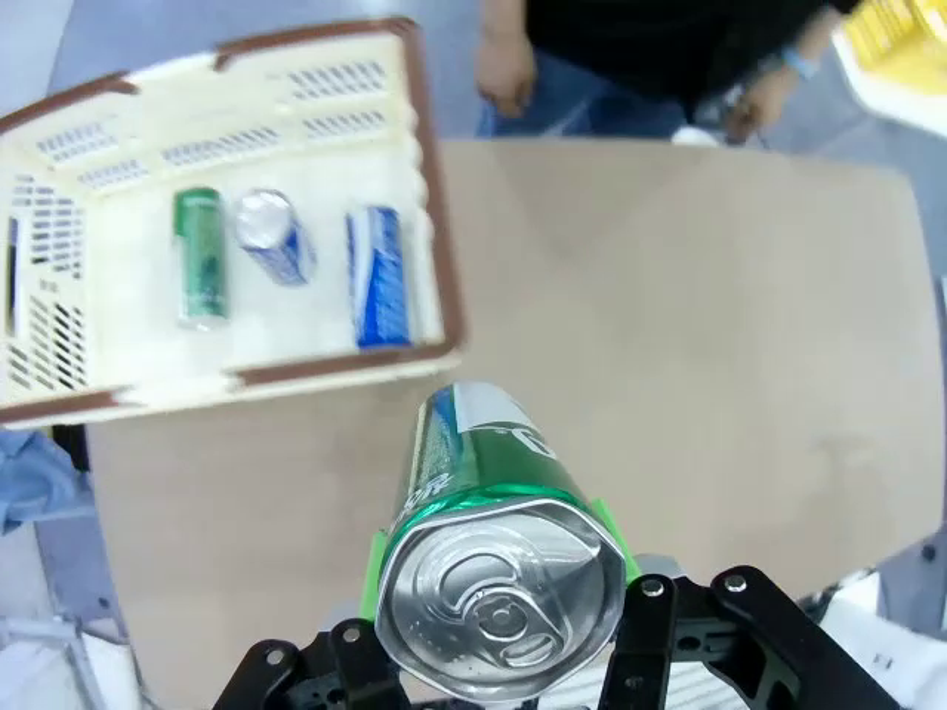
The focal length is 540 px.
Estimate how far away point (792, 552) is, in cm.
59.7
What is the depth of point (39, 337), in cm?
39.6
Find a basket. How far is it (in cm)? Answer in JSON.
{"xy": [314, 114], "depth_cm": 44.5}
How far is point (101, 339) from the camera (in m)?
0.474
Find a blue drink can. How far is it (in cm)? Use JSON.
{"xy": [376, 265], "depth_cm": 47.4}
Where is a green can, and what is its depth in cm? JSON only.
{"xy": [199, 213], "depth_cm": 46.0}
